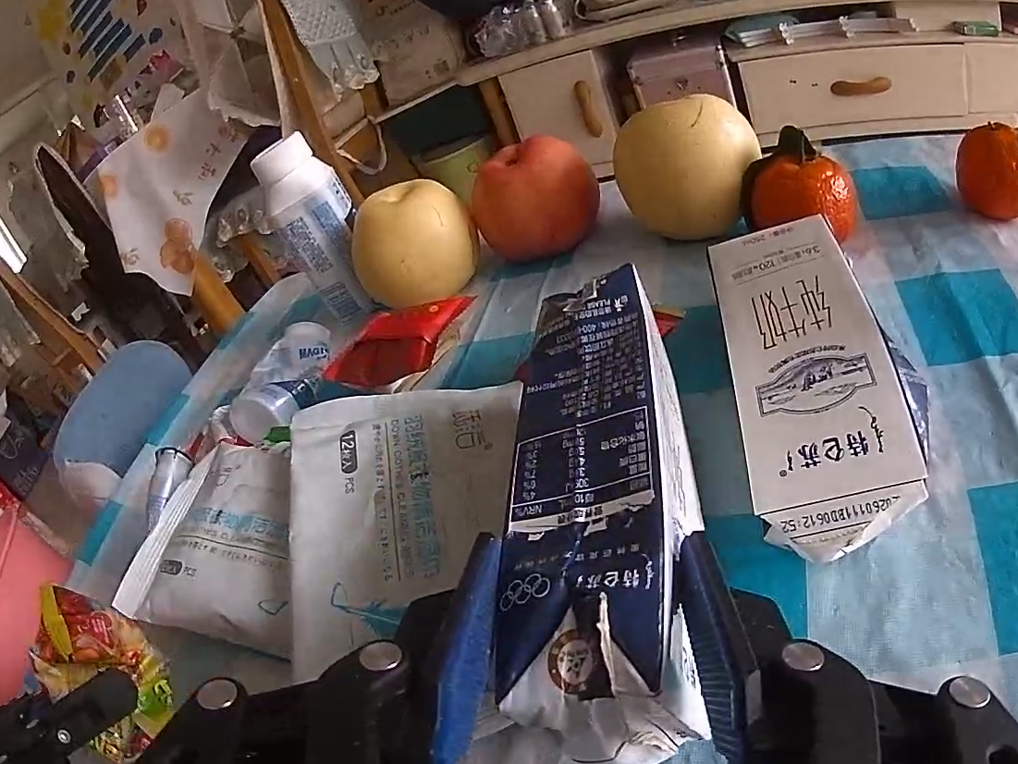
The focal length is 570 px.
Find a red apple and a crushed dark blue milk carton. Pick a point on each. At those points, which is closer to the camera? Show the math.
Red apple: at (536, 196), depth ≈ 30.1 cm
Crushed dark blue milk carton: at (593, 656), depth ≈ 9.6 cm
Comparison: 9.6 < 30.1
Closer to the camera: crushed dark blue milk carton
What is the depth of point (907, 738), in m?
0.06
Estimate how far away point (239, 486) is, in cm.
19.9
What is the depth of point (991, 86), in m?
0.92
